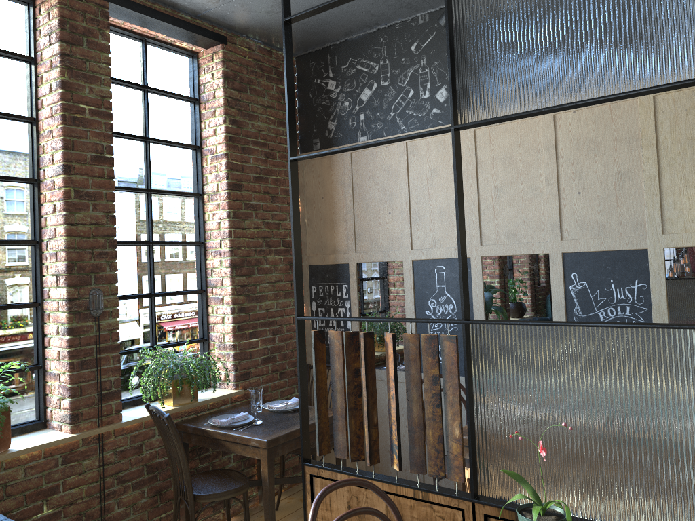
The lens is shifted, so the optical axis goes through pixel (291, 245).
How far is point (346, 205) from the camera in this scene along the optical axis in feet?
14.5

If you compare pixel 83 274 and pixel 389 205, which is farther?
pixel 389 205

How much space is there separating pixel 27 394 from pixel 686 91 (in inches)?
151

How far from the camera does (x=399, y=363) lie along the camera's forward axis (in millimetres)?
4160

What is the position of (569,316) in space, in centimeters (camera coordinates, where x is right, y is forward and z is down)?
(162, 346, 41)

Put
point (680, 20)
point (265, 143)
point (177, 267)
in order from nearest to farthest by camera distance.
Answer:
point (680, 20) < point (177, 267) < point (265, 143)

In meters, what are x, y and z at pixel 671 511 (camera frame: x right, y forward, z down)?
(1.07, 1.67, 0.75)

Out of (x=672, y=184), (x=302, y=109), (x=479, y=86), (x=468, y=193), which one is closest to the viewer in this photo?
(x=479, y=86)

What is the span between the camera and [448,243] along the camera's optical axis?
12.9 feet

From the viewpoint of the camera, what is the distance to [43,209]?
3.29m

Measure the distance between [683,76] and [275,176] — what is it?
3.09 metres

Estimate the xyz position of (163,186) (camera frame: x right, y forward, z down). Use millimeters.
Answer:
(-861, 4035, -393)

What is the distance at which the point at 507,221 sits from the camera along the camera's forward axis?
12.1 feet

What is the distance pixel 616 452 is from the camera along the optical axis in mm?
1758

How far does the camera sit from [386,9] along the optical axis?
3.98 metres

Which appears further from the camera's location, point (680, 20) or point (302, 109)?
point (302, 109)

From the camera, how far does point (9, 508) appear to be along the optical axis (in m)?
2.84

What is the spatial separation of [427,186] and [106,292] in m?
2.17

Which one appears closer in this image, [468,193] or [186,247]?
[468,193]

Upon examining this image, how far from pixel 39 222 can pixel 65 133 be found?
517 mm

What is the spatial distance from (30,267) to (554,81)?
2739 millimetres

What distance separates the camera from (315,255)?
4.62 meters

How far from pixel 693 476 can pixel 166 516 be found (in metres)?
2.82
